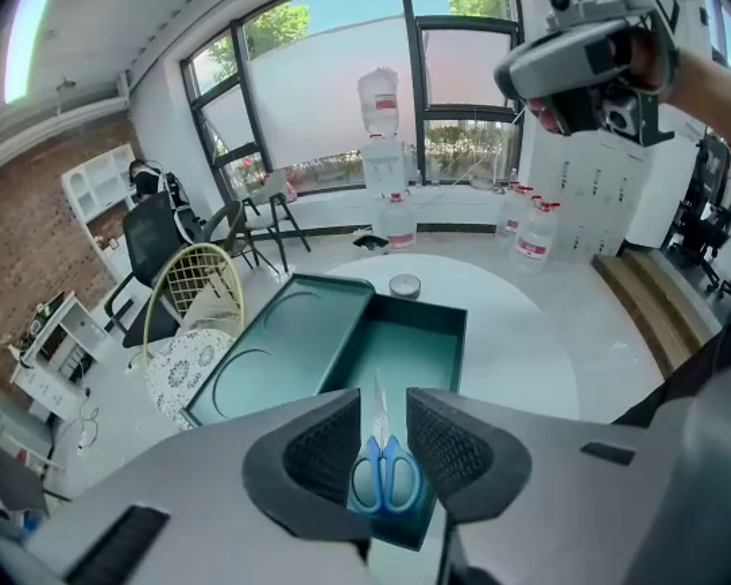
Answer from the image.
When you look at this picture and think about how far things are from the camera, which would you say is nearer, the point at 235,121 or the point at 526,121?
The point at 526,121.
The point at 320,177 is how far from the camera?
Around 2.36 metres.
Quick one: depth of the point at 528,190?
Around 1.31 metres.
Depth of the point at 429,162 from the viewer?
Around 1.91 metres.
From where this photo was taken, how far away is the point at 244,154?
Around 2.25 metres.
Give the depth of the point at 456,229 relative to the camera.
Around 2.01 metres.
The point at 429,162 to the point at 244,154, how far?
Around 2.39 metres.
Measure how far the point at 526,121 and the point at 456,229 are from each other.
Around 1.31 metres.
